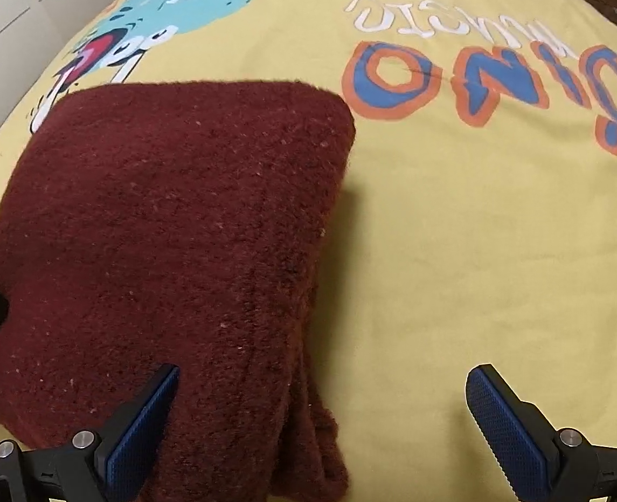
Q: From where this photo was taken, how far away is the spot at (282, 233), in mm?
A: about 113 millimeters
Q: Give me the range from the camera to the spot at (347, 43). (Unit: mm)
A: about 267 millimeters
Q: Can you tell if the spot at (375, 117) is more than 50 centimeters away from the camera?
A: no
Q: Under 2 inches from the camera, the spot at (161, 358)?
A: no
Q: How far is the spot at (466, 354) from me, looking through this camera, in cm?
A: about 13.8 centimeters
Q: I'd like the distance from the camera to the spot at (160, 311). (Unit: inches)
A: about 4.2 inches
